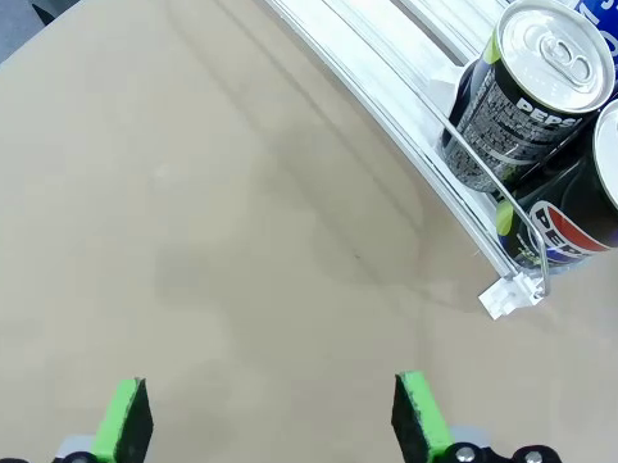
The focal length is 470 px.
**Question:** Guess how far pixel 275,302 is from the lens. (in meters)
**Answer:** about 0.263 m

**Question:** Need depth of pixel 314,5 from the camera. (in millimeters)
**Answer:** about 294 mm

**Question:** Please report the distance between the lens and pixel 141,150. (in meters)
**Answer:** about 0.285 m

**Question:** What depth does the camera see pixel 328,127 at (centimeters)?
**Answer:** about 28.1 cm

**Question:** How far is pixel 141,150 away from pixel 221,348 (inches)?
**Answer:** about 5.4 in

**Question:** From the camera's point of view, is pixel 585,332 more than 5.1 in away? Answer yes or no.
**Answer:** yes

